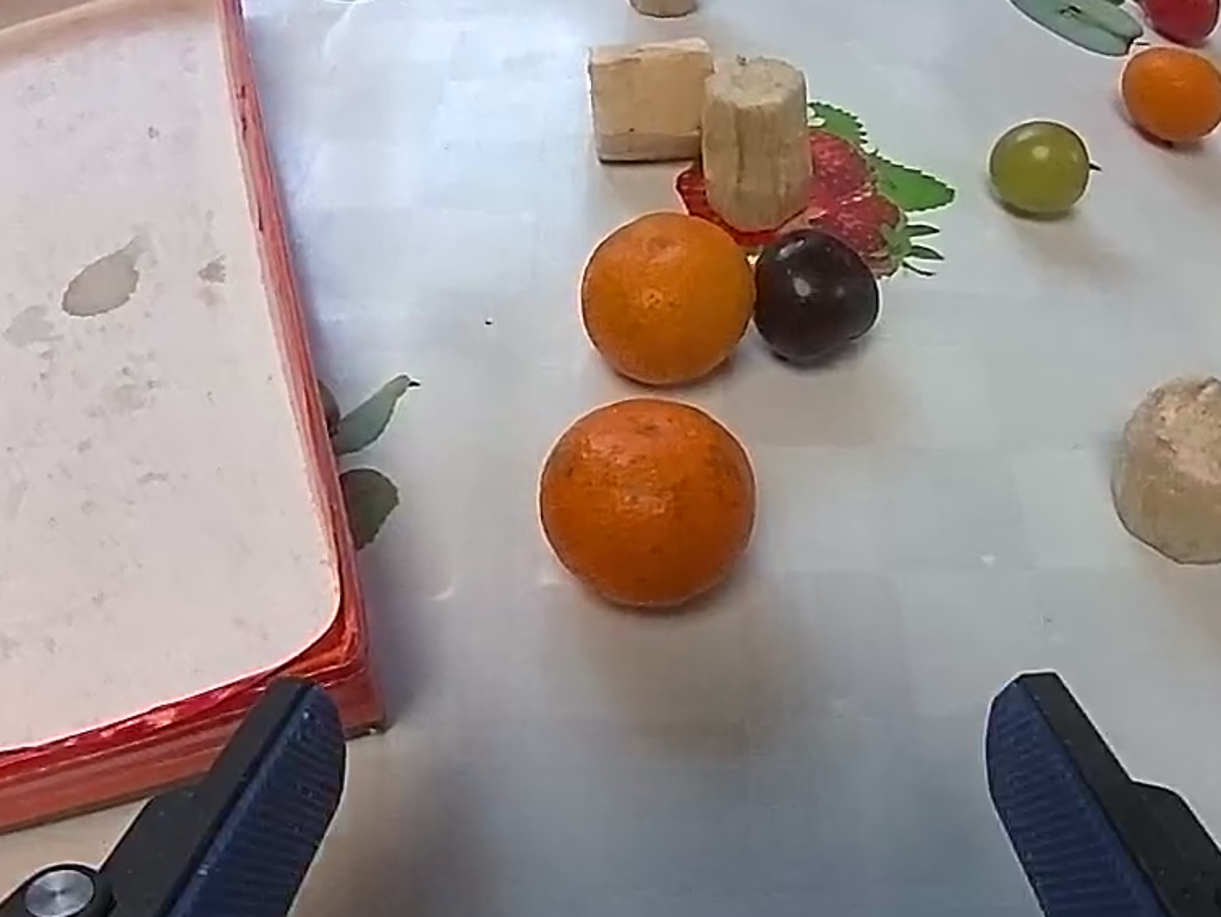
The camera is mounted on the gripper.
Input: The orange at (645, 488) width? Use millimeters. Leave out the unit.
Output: 36
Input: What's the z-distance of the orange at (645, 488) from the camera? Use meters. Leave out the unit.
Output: 0.160
